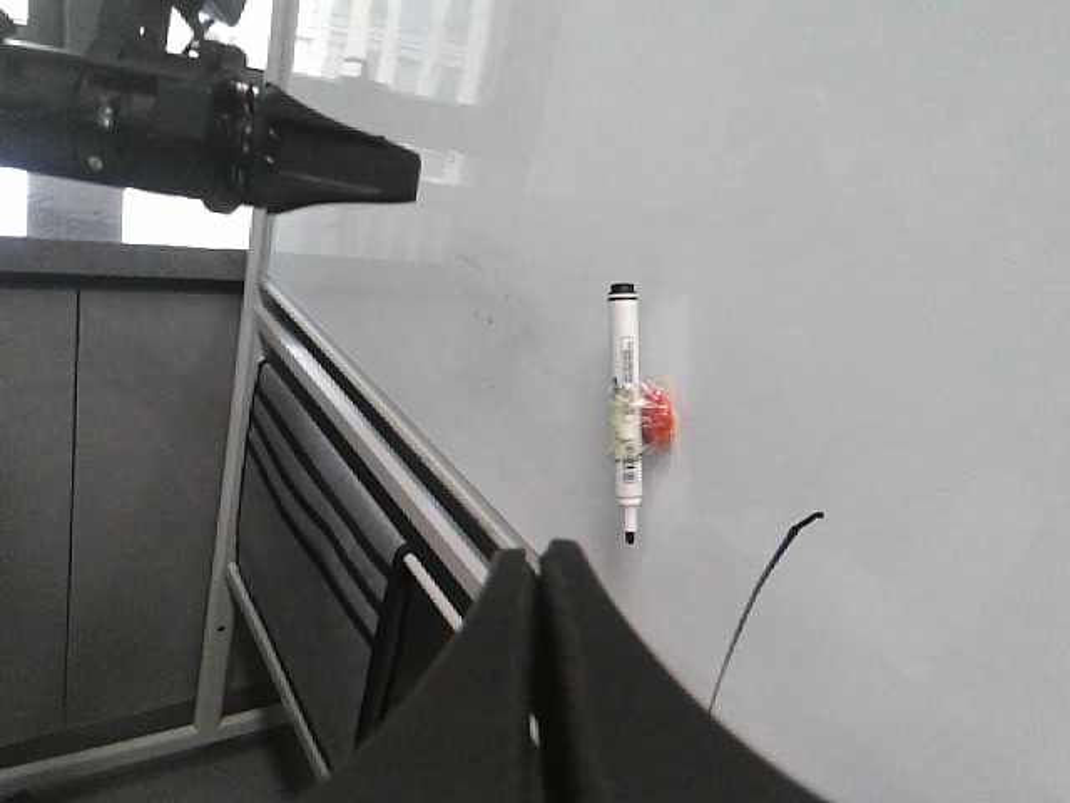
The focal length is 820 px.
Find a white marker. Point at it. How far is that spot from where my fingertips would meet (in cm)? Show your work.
Where the fingertips would meet: pixel (546, 606), depth: about 11.7 cm
White marker: pixel (626, 414), depth: about 41.6 cm
Ahead = object depth - fingertip depth = 41.6 - 11.7 = 29.9 cm
Right of the fingertips: about 4.2 cm
Down from the fingertips: about -1.6 cm
Straight-line distance = sqrt(ahead^2 + right^2 + down^2) = sqrt(29.9^2 + 4.2^2 + (-1.6)^2) = 30.2 cm
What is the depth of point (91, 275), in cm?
89.4
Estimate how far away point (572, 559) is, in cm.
10.6
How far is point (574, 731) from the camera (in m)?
0.07
